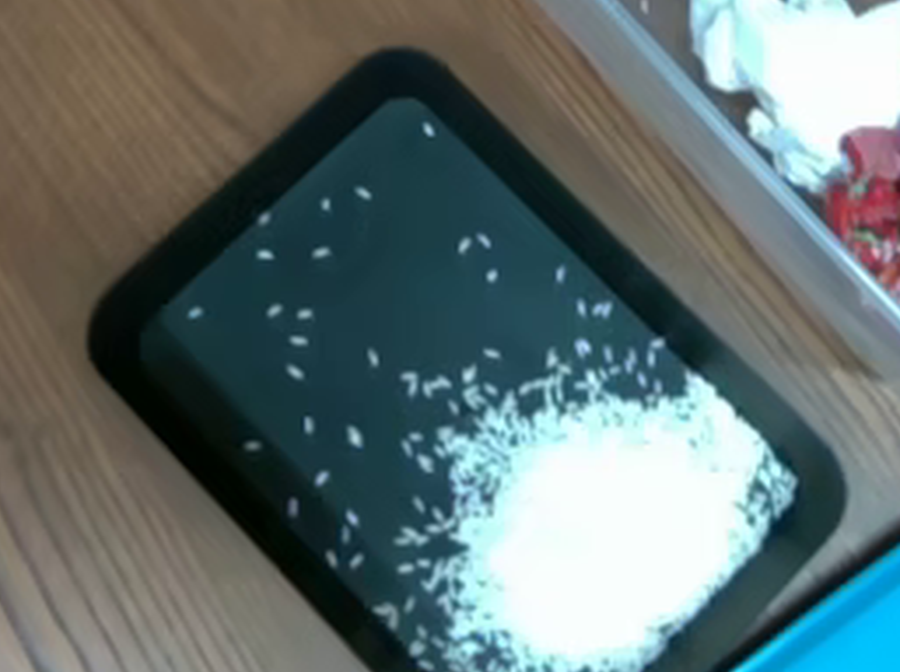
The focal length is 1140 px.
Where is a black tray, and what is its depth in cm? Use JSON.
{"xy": [390, 204], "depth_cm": 50.4}
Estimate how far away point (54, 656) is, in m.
0.46
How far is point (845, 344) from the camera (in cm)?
49.8
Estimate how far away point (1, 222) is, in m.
0.50
